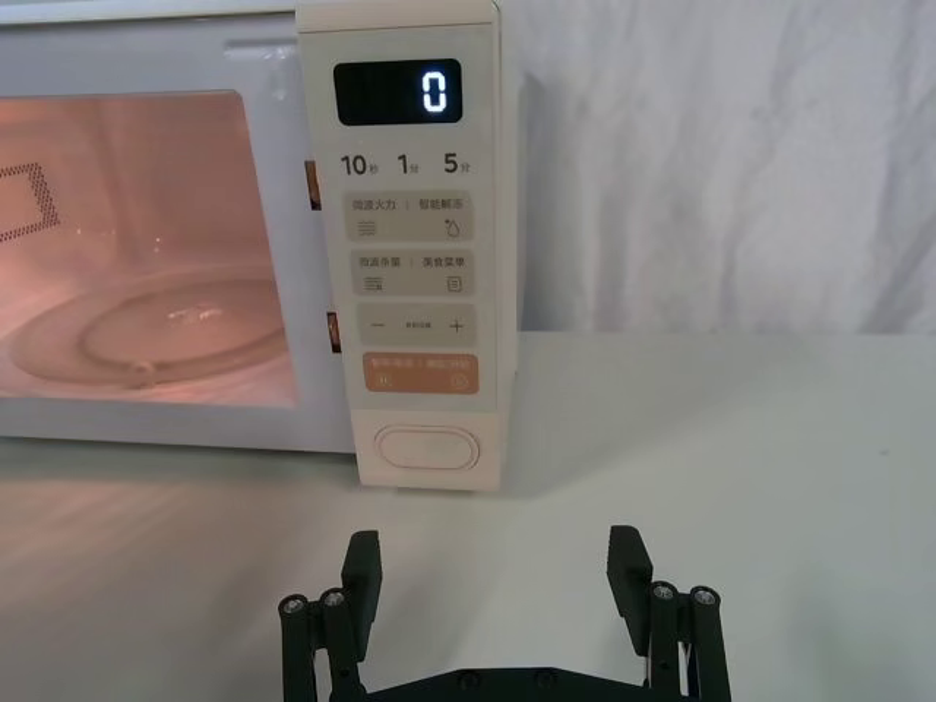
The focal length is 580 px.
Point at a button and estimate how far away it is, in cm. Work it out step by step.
Position in the image: (407, 446)
Edges: (376, 447), (478, 447)
Span in pixels = 478 − 376 = 102 px
Real span ≈ 5.6 cm
Distance = focal length × real span ÷ span in pixels = 580 × 5.6 ÷ 102 = 31.8 cm
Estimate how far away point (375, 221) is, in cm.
25.8
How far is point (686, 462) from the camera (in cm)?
35.9
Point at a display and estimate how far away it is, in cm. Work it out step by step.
Position in the image: (391, 91)
Edges: (336, 95), (462, 90)
Span in pixels = √((462 − 336)² + (95 − 90)²) = 126 px
Real span ≈ 5.2 cm
Distance = focal length × real span ÷ span in pixels = 580 × 5.2 ÷ 126 = 23.9 cm
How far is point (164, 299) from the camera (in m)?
0.490
